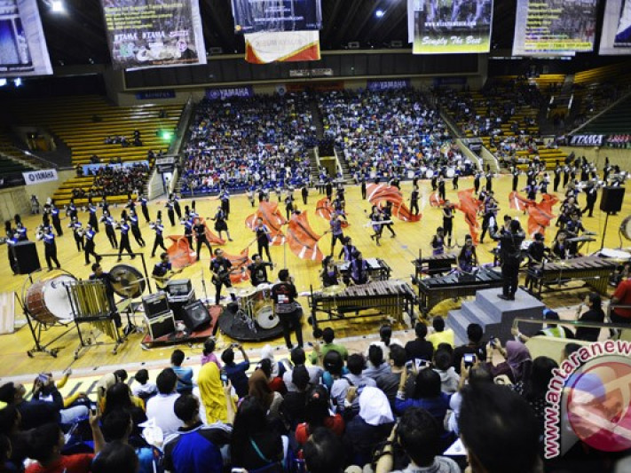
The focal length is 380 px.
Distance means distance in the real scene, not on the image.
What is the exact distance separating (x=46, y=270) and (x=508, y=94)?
41.8m

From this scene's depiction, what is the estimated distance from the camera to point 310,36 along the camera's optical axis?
16.0m

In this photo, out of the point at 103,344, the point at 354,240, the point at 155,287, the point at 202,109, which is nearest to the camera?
the point at 103,344

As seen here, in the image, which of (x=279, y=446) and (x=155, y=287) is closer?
(x=279, y=446)

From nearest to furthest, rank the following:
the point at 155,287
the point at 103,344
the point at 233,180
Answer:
the point at 103,344 < the point at 155,287 < the point at 233,180

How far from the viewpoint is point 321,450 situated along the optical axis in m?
2.35

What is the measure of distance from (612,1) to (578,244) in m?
9.72

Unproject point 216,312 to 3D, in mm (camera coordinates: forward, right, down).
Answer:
(8703, -2225, 1714)

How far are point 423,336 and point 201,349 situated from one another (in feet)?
15.2

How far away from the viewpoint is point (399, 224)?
52.6 ft

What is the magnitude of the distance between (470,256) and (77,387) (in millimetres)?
8231

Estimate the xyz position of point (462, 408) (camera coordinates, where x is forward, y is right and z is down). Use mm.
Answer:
(1524, 592, 690)

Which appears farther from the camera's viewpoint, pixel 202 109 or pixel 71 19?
pixel 202 109

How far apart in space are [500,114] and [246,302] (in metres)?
37.0

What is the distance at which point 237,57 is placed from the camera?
35570 mm

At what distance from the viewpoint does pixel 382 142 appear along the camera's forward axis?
109 feet

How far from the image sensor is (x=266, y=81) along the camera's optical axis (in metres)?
36.7

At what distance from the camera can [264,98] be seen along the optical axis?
3713 centimetres

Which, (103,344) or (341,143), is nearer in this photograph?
(103,344)

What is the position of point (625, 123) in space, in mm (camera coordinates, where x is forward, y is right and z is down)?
(28471, 23513, -8554)

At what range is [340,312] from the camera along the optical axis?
789 centimetres

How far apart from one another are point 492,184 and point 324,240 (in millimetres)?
16883

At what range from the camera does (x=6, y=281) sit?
12603 millimetres
